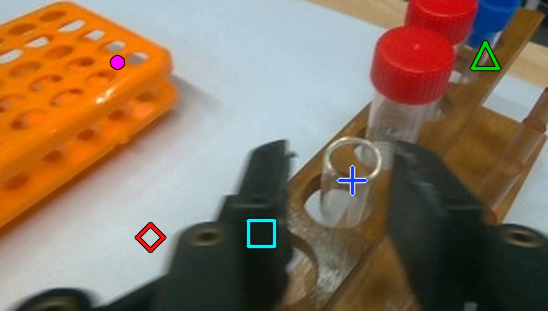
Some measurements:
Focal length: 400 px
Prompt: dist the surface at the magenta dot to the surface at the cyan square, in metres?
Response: 0.208

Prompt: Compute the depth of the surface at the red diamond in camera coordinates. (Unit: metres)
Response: 0.219

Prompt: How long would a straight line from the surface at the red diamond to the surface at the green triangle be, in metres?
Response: 0.186

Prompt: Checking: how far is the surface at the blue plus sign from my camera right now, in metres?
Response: 0.085

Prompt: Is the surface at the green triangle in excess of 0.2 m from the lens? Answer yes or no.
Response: no

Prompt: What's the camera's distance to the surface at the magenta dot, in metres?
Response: 0.248

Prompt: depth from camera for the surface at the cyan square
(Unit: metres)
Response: 0.076

